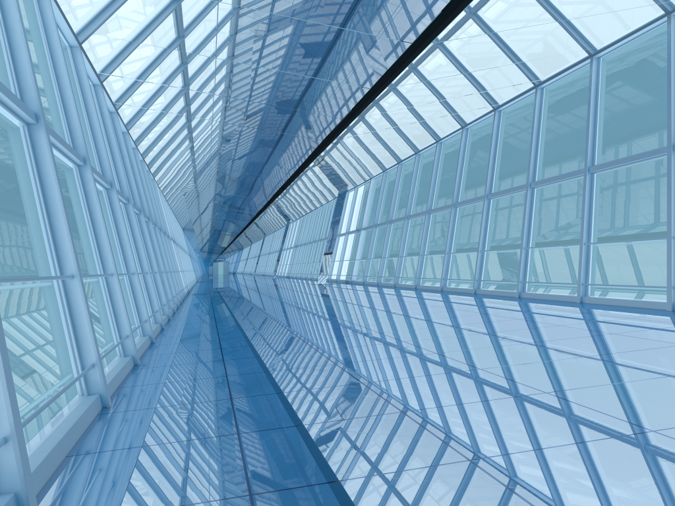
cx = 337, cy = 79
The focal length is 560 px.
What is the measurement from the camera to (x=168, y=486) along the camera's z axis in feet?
8.27

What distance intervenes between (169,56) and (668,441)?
7.82 metres

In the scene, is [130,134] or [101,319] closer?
[101,319]

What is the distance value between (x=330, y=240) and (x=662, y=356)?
22363 millimetres

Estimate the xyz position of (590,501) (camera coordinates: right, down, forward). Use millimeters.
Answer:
(952, 1589, 2101)

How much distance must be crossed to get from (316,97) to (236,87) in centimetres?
142

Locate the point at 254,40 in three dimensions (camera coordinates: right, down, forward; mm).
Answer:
(-1172, -544, 7847)

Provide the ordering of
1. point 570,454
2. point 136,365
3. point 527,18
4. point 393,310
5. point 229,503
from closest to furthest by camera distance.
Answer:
1. point 229,503
2. point 570,454
3. point 136,365
4. point 527,18
5. point 393,310

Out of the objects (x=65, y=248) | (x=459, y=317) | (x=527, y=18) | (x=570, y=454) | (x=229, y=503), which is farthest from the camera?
(x=459, y=317)

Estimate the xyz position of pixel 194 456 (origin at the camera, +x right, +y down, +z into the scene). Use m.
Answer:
(-0.74, 1.96, 2.90)

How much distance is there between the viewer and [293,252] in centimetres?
4331

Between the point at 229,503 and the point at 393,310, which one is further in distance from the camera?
the point at 393,310

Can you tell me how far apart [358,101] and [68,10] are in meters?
4.77

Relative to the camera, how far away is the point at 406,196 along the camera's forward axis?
124 ft

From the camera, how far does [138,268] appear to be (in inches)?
1201

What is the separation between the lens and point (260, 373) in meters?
5.06

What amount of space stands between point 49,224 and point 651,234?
154ft

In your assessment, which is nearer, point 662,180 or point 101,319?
point 101,319

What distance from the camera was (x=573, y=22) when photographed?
820 centimetres

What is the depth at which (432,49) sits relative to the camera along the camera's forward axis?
7619mm

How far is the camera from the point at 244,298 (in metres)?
17.8

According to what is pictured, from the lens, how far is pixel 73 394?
16013 mm

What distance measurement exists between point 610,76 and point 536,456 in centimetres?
4985
